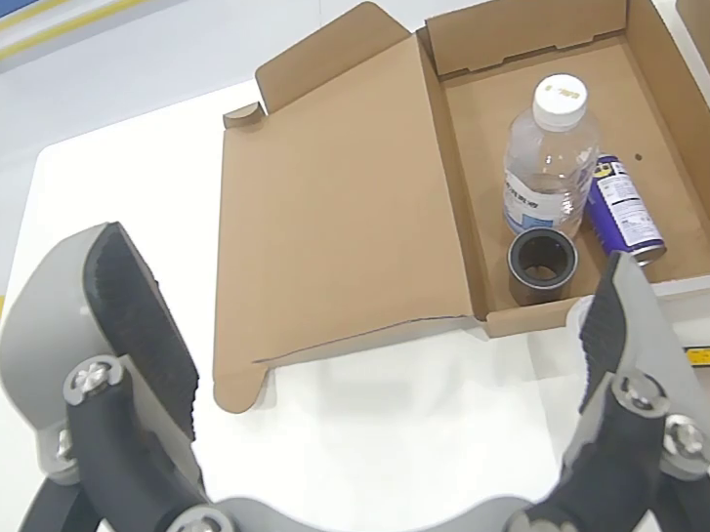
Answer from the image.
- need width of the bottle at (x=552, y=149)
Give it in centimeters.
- 5.7 centimeters.
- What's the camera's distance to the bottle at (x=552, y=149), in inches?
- 11.6 inches.
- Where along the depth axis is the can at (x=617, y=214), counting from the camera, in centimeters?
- 37.4 centimeters.
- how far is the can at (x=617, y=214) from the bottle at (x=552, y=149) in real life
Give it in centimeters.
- 12.0 centimeters.
